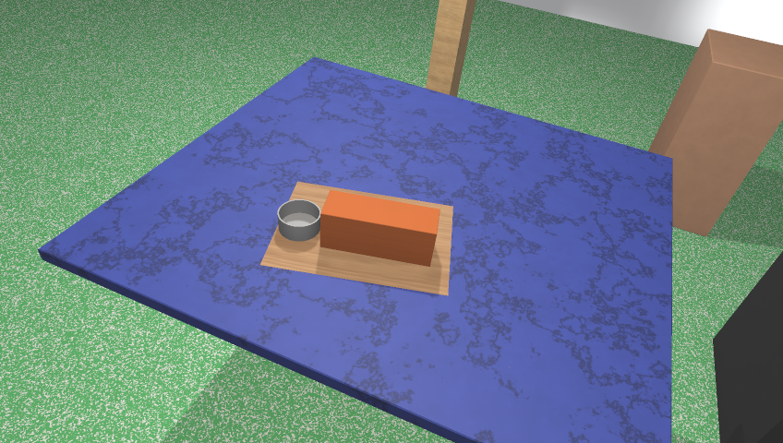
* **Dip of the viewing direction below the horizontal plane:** 40 degrees
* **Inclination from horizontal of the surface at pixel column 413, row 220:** 0 degrees
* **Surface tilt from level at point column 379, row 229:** 89 degrees
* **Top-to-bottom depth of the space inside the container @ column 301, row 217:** 33 mm
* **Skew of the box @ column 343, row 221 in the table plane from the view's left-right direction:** 9 degrees
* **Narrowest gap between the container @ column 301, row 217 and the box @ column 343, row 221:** 11 mm
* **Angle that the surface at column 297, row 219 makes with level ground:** 0 degrees
